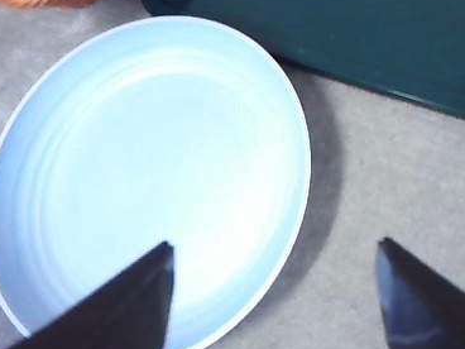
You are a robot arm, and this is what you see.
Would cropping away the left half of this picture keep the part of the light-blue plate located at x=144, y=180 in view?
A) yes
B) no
B
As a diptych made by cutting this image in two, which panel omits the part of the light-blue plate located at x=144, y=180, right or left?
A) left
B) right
B
